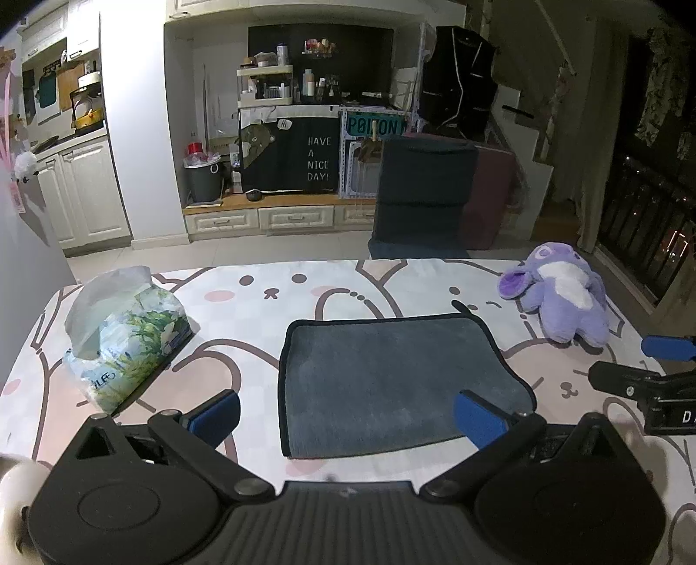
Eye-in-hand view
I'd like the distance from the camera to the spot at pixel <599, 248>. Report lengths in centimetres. 226.2 cm
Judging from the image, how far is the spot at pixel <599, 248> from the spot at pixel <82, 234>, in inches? 169.8 in
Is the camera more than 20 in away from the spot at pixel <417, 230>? yes
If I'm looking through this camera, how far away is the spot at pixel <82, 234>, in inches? 69.6 in
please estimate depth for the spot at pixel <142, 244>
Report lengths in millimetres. 1916 mm
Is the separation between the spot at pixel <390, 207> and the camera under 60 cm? no
